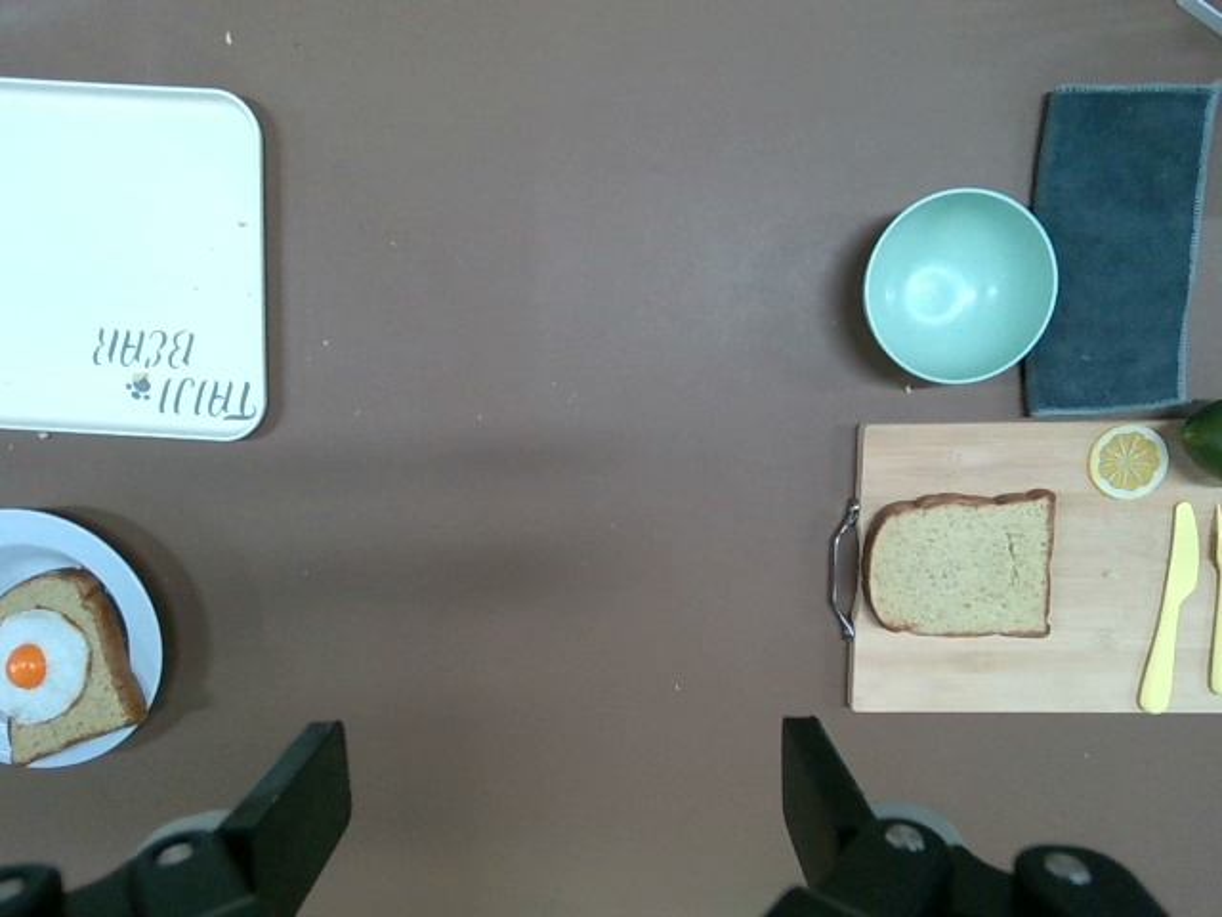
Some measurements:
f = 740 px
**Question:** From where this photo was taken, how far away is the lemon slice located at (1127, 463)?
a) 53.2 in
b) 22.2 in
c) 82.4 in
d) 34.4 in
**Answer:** b

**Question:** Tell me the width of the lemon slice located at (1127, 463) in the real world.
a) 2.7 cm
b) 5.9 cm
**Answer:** b

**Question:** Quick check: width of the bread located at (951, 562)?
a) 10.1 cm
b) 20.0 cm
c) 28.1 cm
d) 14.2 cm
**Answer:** d

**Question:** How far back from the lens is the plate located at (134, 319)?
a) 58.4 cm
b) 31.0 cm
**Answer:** a

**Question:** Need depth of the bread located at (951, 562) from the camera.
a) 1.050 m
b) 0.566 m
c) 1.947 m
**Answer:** b

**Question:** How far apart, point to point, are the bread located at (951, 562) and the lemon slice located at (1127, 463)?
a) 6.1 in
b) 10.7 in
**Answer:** a

